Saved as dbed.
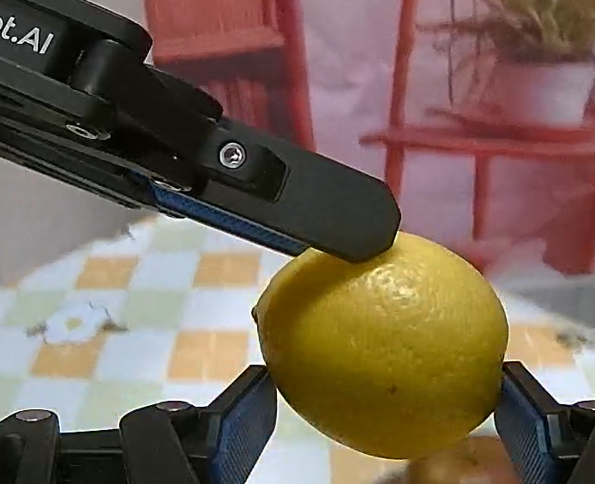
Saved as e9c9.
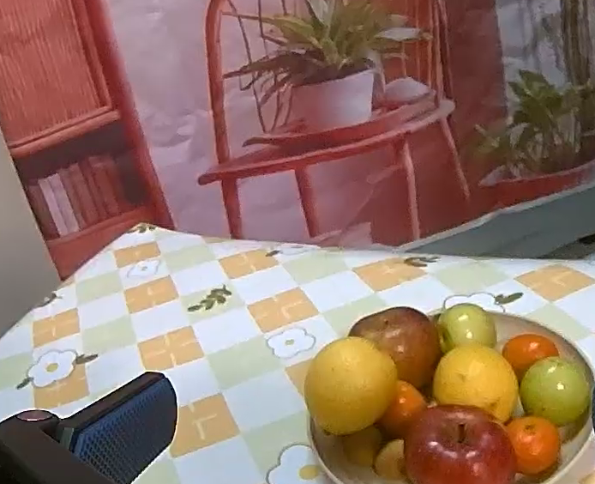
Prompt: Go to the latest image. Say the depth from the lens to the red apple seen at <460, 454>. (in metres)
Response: 0.327

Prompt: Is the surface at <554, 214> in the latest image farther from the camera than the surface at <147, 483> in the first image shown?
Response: yes

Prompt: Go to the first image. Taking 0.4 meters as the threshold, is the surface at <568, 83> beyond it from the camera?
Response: yes

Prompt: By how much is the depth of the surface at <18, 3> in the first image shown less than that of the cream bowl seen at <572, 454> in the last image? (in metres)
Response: 0.253

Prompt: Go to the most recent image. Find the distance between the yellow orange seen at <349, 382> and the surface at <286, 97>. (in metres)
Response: 0.716

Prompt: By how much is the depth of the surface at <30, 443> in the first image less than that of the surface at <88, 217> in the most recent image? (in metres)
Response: 0.912

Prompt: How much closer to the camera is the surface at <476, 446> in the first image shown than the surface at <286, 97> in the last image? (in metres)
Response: 0.745

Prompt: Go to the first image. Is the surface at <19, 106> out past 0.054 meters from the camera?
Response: yes

